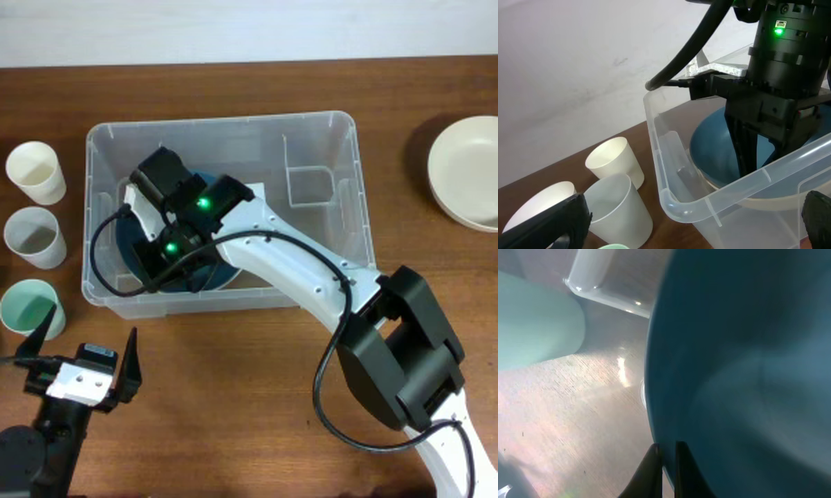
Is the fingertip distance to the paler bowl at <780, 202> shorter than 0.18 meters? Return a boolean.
true

